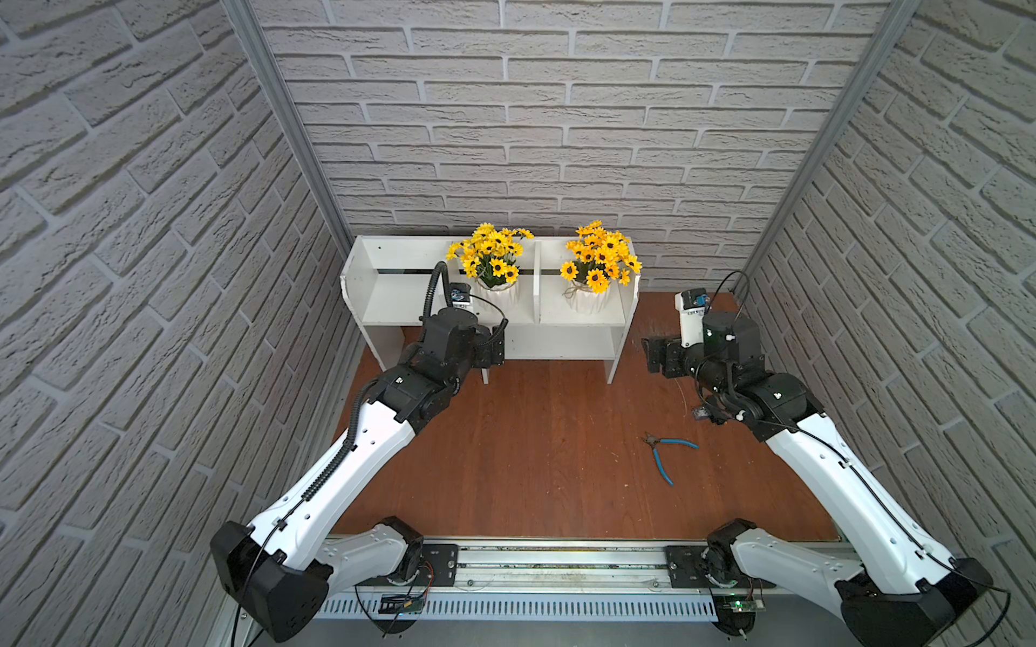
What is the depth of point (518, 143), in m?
0.926
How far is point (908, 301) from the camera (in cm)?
69.9
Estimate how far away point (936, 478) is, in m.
0.652
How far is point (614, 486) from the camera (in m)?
0.860
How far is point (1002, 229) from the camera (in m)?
0.555
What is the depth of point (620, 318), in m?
0.834
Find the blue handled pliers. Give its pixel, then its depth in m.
(654, 442), 0.917 m
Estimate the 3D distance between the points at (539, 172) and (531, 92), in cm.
18.7
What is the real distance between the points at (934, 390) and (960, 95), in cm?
47.0
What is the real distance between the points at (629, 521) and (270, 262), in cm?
92.5
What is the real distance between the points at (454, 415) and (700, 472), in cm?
58.8
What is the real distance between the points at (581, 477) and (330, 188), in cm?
94.7
